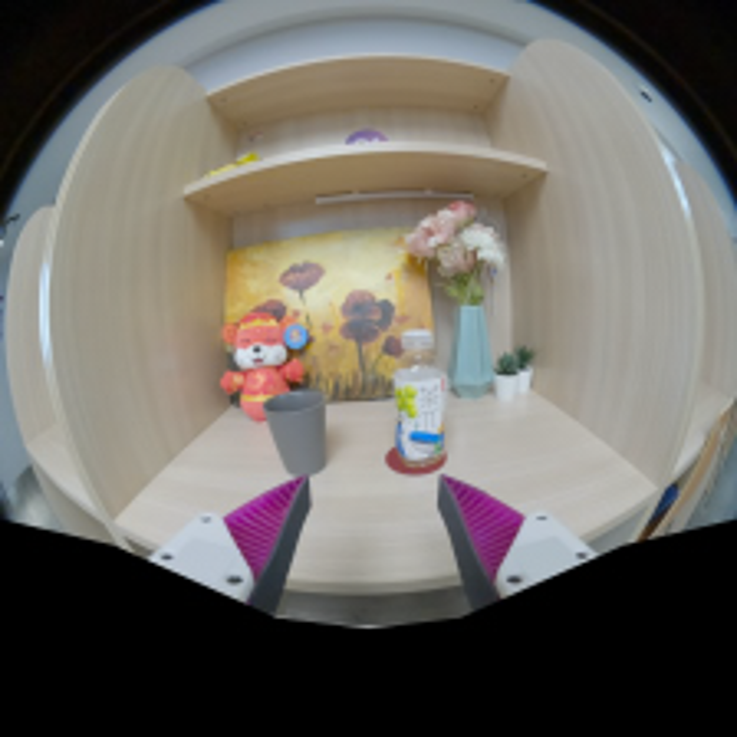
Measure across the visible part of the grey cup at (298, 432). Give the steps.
Actual size ≈ 6.9 cm
Edge pixels: (271, 432), (324, 432)
Size in pixels = 324 - 271 = 53 px
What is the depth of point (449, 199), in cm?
63.4
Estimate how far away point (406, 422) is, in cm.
36.3
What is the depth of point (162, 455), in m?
0.381
